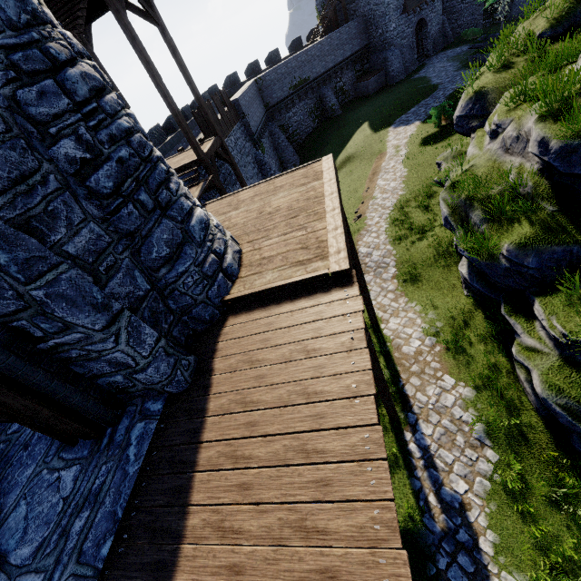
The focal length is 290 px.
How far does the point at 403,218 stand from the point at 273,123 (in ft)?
69.6

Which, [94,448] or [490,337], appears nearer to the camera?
[94,448]

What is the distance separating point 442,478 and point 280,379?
6.04 m

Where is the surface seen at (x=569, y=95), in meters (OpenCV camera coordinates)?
(6.36, -4.44, 6.62)

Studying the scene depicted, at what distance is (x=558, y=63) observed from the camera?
8.45m

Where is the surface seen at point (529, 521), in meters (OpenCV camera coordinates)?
(4.97, 4.80, 6.04)

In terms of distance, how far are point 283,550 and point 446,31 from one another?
5134 centimetres

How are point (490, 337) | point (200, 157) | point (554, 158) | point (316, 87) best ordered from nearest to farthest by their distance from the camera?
point (554, 158) < point (490, 337) < point (200, 157) < point (316, 87)

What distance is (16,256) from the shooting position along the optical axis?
107 inches

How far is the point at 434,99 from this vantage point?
78.4 feet

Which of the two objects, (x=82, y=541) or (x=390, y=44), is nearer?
(x=82, y=541)

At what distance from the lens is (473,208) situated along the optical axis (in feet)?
27.7

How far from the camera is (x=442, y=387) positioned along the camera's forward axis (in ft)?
26.9

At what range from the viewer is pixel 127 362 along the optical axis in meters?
3.76

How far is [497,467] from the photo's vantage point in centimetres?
674

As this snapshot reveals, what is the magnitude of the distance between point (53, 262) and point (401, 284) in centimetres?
1123

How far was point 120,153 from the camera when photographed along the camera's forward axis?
416 cm

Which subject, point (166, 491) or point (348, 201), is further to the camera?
point (348, 201)

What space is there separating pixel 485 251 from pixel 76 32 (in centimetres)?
1245

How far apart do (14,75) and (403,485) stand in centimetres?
1018

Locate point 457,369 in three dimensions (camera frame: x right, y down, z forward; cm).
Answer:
(478, 228, 834)

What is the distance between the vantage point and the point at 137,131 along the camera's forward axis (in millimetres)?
4691

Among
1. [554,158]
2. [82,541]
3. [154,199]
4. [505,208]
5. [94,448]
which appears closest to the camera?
[82,541]
